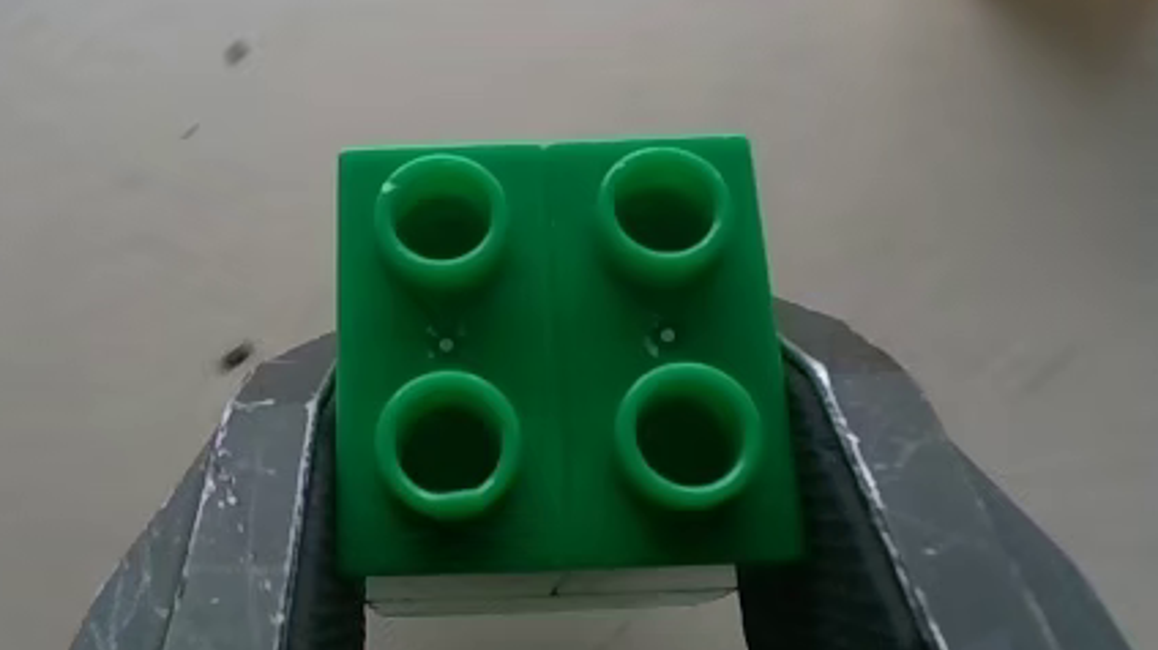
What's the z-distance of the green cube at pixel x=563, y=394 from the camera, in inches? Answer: 3.0 inches
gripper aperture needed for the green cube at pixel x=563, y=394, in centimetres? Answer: 3.1 centimetres
